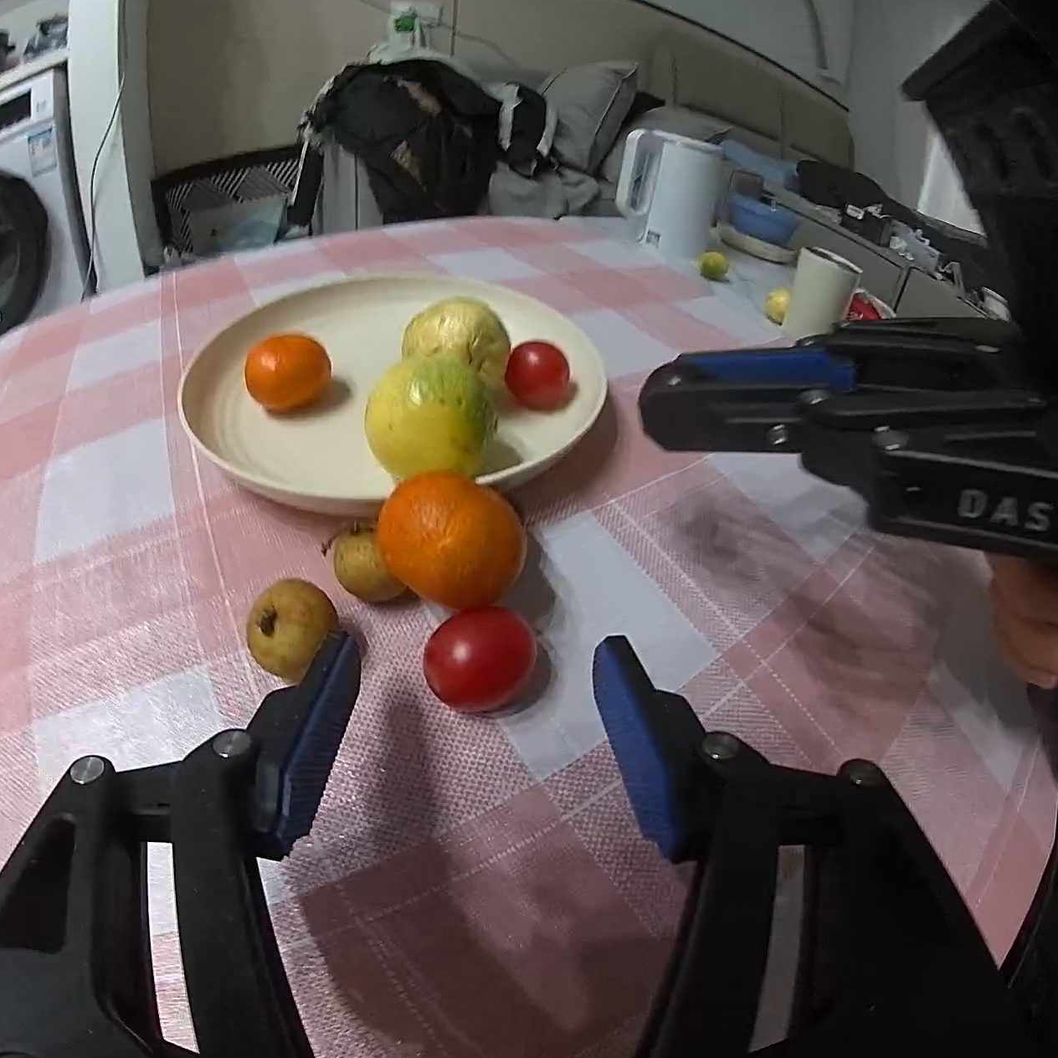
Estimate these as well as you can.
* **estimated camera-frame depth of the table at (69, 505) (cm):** 23.3
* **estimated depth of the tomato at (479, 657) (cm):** 16.0
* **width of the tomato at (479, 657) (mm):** 40
